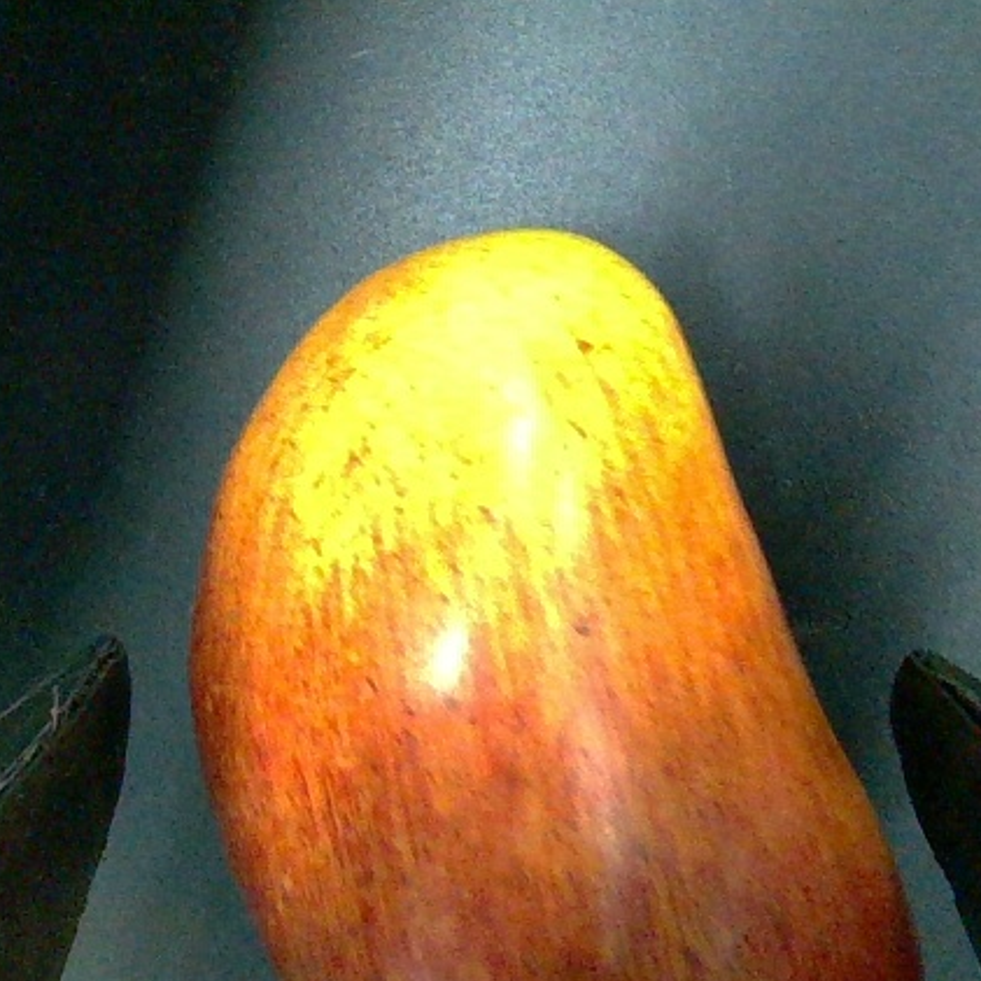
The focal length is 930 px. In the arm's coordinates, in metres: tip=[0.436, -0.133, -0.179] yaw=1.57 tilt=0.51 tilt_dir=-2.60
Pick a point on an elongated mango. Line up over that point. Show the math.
Elongated mango: at (506, 597)
Where the gripper would land: (506, 678)
Offset right in the picture ≈ 0.005 m
Offset up in the picture ≈ 0.015 m
Picture right, in the arm's axes = (cos(yaw), sin(yaw)) = (cos(1.57), sin(1.57)) = (0.001, 1.000)
Picture up, in the arm's axes = (-sin(yaw), cos(yaw)) = (-1.000, 0.001)
Move = offset right * picture right + offset up * picture up = 0.005 * (0.001, 1.000) + 0.015 * (-1.000, 0.001) = (-0.015, 0.005) m
Goal = tip + move = (0.436, -0.133) + (-0.015, 0.005) = (0.421, -0.128) m
Length of the move = sqrt((-0.015)^2 + 0.005^2) = 0.016 m
Lined up before moving (within 0.02 m)? 0.016 < 0.02, so yes
